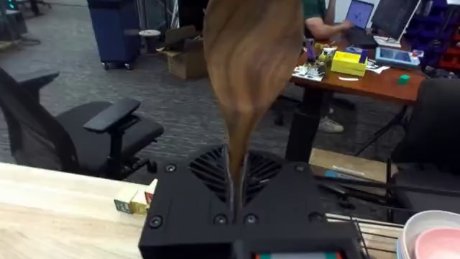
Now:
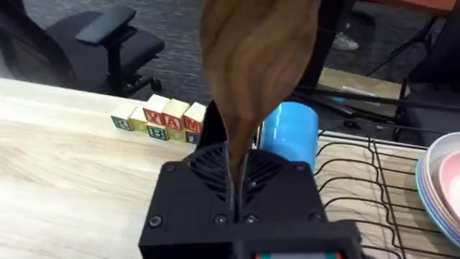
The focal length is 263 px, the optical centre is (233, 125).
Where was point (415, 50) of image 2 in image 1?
[395, 132]
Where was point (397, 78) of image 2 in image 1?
[383, 157]
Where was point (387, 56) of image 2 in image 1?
[371, 137]
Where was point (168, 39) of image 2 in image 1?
[166, 123]
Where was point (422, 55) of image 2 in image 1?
[401, 136]
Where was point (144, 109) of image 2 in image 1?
[146, 193]
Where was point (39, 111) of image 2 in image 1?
[46, 196]
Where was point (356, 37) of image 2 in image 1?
[340, 120]
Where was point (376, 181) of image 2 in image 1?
out of view
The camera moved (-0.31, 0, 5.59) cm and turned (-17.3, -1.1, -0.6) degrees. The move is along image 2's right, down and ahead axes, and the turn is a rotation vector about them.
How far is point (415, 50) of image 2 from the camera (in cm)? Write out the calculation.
Same point in image 1: (395, 132)
Lens distortion: small
Without the rotation = (395, 132) rotated by (17.3, 1.1, 0.6) degrees = (409, 52)
Parallax in x = 409 - 415 = -6 px, too small to triangulate
Depth: about 212.5 cm
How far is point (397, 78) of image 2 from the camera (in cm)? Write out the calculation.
Same point in image 1: (383, 157)
Lens distortion: small
Without the rotation = (383, 157) rotated by (17.3, 1.1, 0.6) degrees = (391, 78)
Parallax in x = 391 - 397 = -6 px, too small to triangulate
Depth: about 189.9 cm
